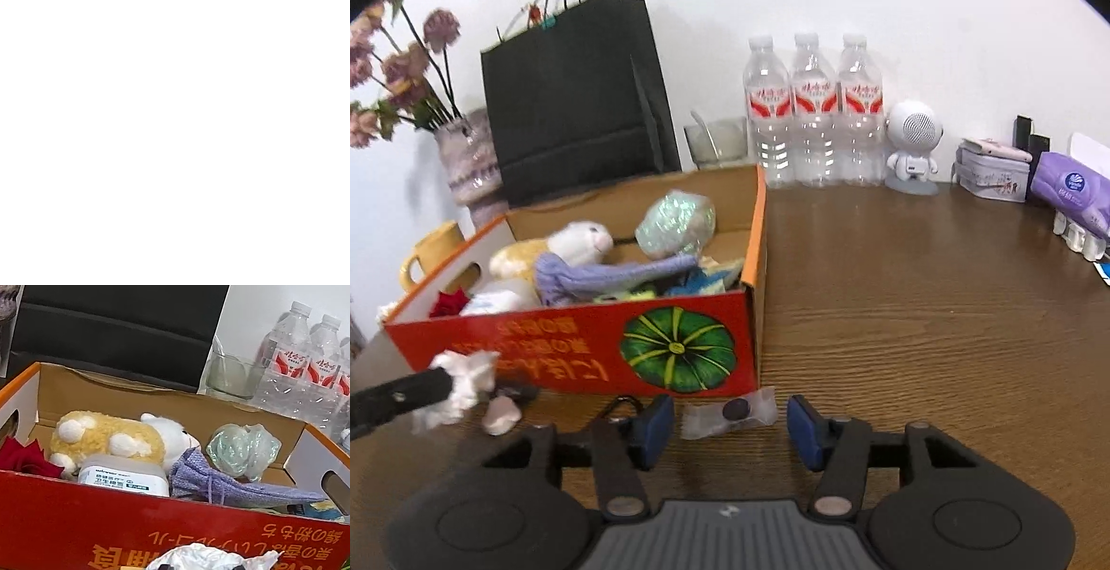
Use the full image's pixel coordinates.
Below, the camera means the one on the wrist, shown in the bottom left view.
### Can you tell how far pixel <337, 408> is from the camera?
58.8 cm.

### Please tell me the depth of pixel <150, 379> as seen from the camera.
46.7 cm.

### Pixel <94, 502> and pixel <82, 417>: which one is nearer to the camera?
Pixel <94, 502>.

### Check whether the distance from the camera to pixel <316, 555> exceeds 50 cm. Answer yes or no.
No.

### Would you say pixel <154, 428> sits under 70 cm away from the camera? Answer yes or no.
Yes.

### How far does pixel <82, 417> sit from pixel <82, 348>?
17.9 cm.

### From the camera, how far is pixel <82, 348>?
44.4 cm.

